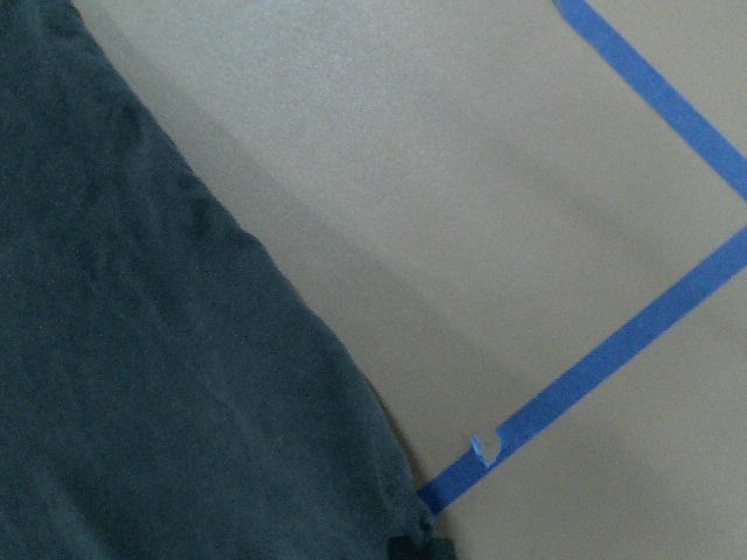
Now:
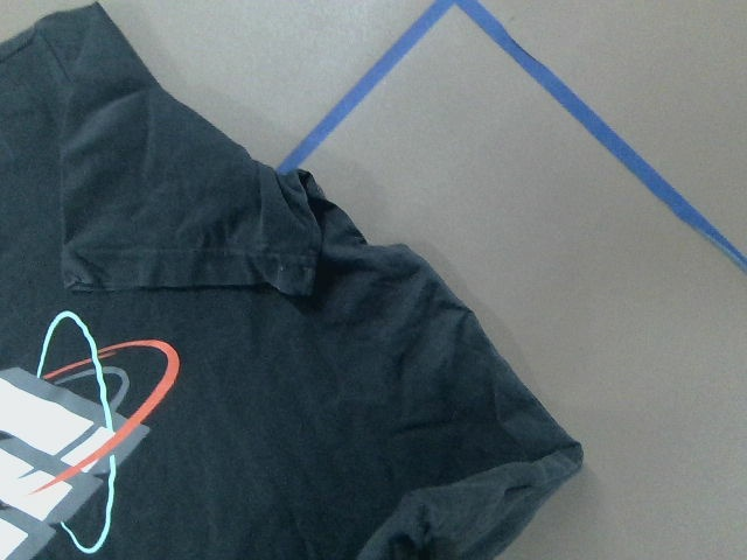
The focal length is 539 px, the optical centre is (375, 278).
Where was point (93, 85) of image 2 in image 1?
out of view
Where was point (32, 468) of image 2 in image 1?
out of view
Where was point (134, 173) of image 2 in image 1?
out of view
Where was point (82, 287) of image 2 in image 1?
out of view
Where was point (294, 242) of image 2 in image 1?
out of view
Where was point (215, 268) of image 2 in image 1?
out of view
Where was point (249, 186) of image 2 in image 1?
out of view
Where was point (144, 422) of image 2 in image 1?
out of view
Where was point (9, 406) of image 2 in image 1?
out of view
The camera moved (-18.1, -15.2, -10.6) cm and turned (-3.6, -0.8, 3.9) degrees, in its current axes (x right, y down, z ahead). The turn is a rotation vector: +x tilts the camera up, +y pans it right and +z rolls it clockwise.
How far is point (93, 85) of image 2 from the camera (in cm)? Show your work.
Match in image 1: out of view, so can't triangulate
Estimated depth ≈ 35.7 cm
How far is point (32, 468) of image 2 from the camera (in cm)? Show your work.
Match in image 1: out of view, so can't triangulate
Estimated depth ≈ 38.2 cm
